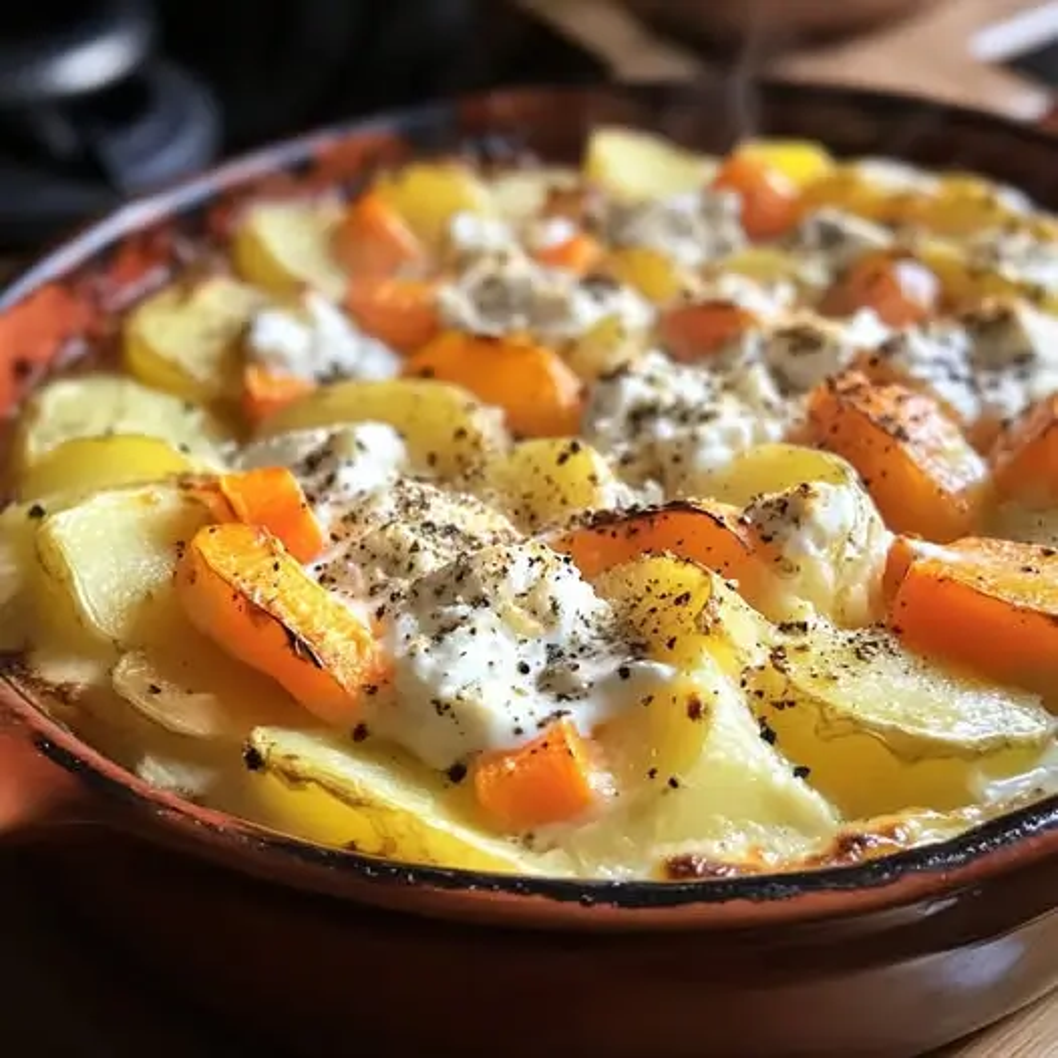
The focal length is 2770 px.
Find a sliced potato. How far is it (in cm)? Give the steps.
Position in the image: (383, 805)
Edge pixels: (250, 745), (560, 869)
Apparent size = sqrt((560 - 250)^2 + (869 - 745)^2) = 334 px
Actual size: about 5.9 cm
Depth = focal length * actual size / apparent size = 2770 * 5.9 / 334 = 48.9 cm
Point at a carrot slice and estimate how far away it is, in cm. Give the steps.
Position in the image: (278, 620)
Edge pixels: (190, 544), (369, 692)
Apparent size = sqrt((369 - 190)^2 + (692 - 544)^2) = 232 px
Actual size: about 4.3 cm
Depth = focal length * actual size / apparent size = 2770 * 4.3 / 232 = 51.3 cm
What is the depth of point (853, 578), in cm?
53.8
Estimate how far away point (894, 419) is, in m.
0.58
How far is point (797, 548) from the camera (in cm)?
53.4
